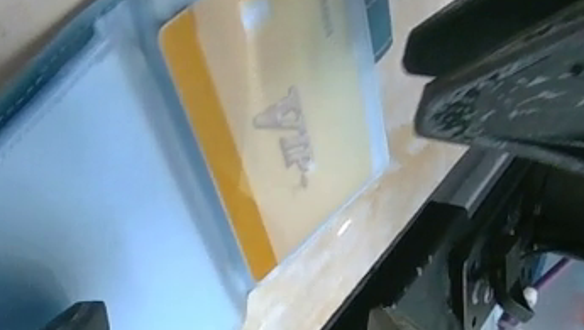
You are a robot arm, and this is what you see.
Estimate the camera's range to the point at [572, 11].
6.3 inches
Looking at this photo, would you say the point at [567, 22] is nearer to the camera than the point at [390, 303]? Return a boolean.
true
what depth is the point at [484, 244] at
15.1 inches
